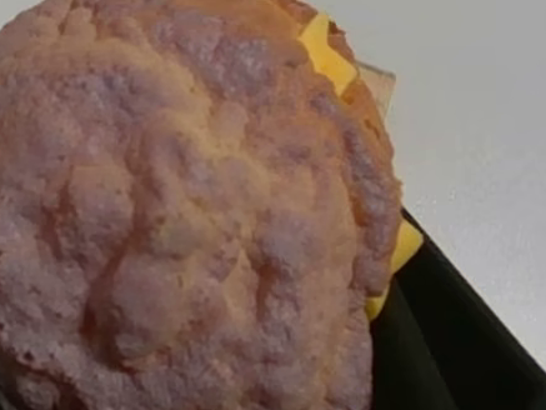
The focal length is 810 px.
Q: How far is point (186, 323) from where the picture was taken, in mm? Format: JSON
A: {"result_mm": 79}
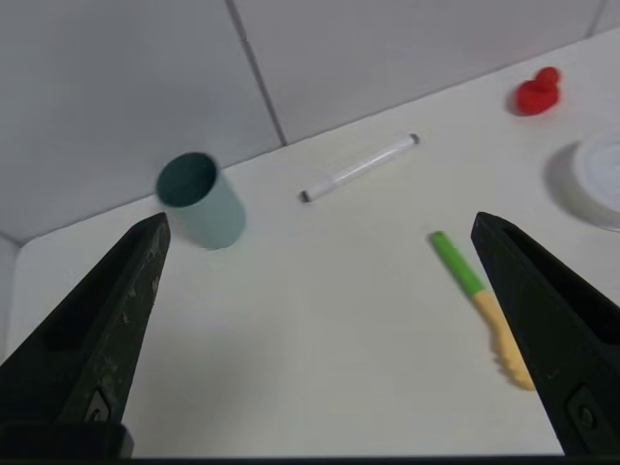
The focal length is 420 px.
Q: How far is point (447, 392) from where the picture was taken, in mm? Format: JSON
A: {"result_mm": 387}
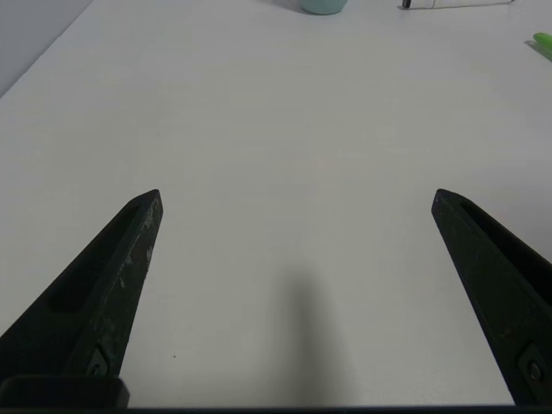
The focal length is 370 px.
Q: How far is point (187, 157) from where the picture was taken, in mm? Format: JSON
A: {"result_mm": 273}
